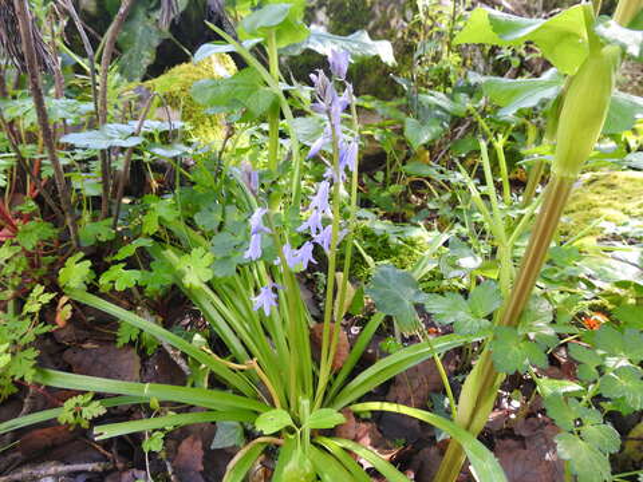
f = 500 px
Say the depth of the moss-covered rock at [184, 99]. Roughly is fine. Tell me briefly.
Roughly 1067 mm.

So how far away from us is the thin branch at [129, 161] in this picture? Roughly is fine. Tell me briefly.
About 683 mm from the camera.

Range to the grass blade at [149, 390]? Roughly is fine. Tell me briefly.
It's about 538 mm away.

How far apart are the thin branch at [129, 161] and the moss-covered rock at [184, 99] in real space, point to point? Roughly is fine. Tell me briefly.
That's roughly 430 mm.

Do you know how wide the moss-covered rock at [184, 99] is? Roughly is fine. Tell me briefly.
About 197 mm, judging by the image.

